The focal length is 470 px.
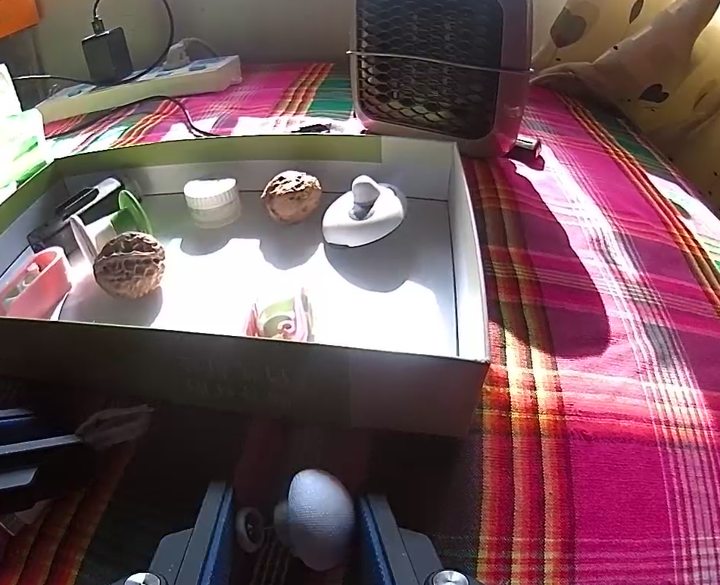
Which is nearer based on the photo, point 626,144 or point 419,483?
point 419,483

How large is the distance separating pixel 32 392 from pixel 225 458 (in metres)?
0.089

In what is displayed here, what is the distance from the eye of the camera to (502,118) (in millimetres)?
263

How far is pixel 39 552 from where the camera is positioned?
10.0cm

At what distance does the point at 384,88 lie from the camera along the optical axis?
0.286 metres

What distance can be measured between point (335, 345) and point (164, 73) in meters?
0.467

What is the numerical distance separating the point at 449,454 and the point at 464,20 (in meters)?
0.236

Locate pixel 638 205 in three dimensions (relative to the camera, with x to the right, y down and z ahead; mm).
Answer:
(189, -67, 273)

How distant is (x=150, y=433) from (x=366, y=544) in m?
0.085

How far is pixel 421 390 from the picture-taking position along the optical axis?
4.96 inches

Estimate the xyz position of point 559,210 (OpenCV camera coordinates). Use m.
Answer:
(0.116, -0.051, 0.253)

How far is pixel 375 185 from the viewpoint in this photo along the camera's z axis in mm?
203

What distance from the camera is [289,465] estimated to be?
0.130 m

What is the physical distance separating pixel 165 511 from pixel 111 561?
0.075ft

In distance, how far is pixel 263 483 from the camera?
126mm

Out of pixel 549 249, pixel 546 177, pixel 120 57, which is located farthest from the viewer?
pixel 120 57

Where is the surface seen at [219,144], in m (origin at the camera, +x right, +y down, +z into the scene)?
(-0.072, -0.082, 0.236)

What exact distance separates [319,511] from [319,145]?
18.6 cm

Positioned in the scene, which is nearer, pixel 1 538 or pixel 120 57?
pixel 1 538

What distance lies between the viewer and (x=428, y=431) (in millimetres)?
139

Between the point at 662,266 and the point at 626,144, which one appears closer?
the point at 662,266

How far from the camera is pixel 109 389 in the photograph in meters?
0.145

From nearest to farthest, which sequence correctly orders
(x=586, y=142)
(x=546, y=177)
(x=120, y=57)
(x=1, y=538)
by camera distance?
(x=1, y=538), (x=546, y=177), (x=586, y=142), (x=120, y=57)
